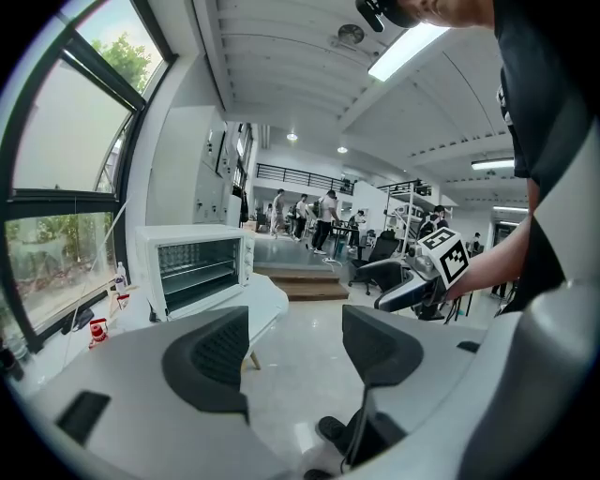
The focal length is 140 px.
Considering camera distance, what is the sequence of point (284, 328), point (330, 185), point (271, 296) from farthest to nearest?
1. point (330, 185)
2. point (284, 328)
3. point (271, 296)

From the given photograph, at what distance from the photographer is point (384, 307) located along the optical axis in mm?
168

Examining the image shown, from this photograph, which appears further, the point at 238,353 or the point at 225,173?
the point at 225,173

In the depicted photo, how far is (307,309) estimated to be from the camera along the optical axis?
162.0 cm

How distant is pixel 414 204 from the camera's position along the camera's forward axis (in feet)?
7.964

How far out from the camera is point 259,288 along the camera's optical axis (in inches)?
26.16

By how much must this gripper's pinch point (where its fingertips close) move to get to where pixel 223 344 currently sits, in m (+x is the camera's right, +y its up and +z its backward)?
(-0.048, -0.004, 0.049)

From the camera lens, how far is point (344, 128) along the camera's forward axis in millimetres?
1995

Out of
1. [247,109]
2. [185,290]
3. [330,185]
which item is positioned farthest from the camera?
[330,185]

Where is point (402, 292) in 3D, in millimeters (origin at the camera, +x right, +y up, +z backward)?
(151, -80, -172)

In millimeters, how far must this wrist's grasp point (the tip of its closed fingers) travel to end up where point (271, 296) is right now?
558

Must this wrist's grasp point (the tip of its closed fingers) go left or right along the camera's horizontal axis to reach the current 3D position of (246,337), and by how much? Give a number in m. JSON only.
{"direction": "left", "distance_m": 0.044}

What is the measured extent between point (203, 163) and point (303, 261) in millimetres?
2265

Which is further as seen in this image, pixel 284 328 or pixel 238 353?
pixel 284 328

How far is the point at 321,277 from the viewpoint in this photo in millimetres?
2196

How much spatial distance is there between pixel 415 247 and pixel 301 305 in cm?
172.1

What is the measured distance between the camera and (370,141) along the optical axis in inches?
90.84

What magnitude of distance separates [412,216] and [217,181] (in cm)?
297.3

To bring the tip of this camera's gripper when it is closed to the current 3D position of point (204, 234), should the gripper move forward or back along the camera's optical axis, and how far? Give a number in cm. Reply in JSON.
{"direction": "forward", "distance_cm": 30.1}

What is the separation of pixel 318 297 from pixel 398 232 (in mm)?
1959

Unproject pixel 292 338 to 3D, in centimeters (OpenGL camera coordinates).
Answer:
(-6.1, -93.9, -115.0)

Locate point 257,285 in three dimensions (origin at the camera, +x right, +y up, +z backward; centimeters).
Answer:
(-21.0, -24.5, -68.8)

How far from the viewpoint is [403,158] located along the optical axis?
2.535 meters

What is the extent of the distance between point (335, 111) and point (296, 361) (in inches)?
126.49

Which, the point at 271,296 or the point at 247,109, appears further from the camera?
the point at 247,109

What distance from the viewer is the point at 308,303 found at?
5.783 ft

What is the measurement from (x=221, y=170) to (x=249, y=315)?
1319 mm
